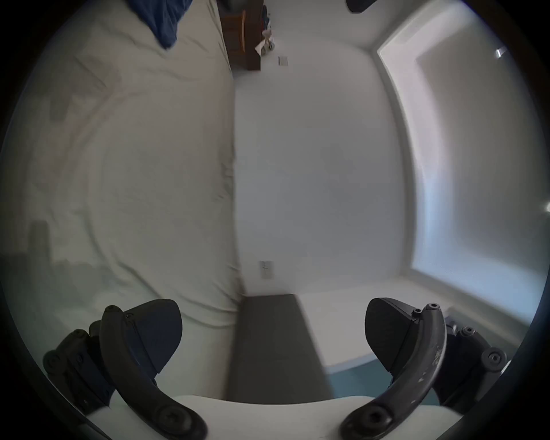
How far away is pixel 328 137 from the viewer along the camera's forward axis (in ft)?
4.597

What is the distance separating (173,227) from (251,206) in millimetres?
994

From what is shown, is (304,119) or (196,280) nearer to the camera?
(196,280)

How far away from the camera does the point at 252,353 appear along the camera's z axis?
71.7 centimetres

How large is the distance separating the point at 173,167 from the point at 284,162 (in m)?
1.123

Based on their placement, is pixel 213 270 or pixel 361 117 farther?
pixel 361 117

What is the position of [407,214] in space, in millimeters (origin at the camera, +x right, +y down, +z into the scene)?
(1558, -63, 1511)

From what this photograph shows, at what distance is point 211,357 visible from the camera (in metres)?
0.505

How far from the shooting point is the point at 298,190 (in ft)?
4.634

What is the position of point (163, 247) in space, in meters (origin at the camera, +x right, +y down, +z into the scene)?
(-0.284, 0.068, 0.351)

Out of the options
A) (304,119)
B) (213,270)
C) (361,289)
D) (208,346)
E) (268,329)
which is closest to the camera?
(208,346)

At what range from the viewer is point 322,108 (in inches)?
53.99

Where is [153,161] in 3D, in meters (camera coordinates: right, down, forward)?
(-0.281, -0.135, 0.290)

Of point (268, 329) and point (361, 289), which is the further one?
point (361, 289)

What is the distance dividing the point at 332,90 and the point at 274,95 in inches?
26.56

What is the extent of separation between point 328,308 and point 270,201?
108.6cm

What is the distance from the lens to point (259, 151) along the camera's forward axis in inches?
53.56

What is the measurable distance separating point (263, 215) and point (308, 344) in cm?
104.8

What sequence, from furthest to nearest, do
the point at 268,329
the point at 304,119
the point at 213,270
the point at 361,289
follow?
the point at 361,289, the point at 304,119, the point at 268,329, the point at 213,270

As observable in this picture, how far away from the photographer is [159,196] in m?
0.336

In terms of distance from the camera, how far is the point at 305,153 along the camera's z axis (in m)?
1.395

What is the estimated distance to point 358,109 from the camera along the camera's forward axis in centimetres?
140.5

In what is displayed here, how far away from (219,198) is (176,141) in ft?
1.767
